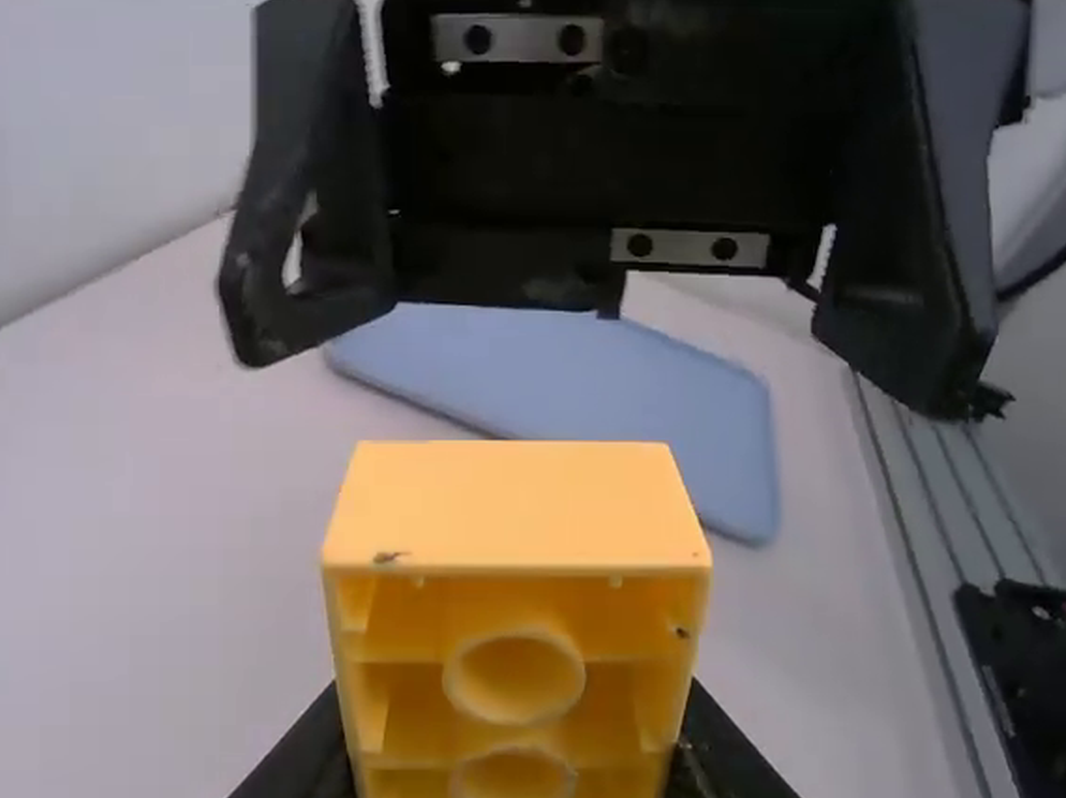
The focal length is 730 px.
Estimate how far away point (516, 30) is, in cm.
14.9
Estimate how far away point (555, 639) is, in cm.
6.0
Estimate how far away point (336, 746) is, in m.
0.069
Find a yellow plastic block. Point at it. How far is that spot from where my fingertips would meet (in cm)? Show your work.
Where the fingertips would meet: pixel (508, 697), depth ≈ 9.5 cm
Yellow plastic block: pixel (516, 583), depth ≈ 6.0 cm
Forward = object depth − fingertip depth = 6.0 − 9.5 = -3.5 cm
Right of the fingertips ≈ 0.0 cm
Down from the fingertips ≈ -2.2 cm
Distance = √(forward² + right² + down²) = √((-3.5)² + 0.0² + (-2.2)²) = 4.1 cm
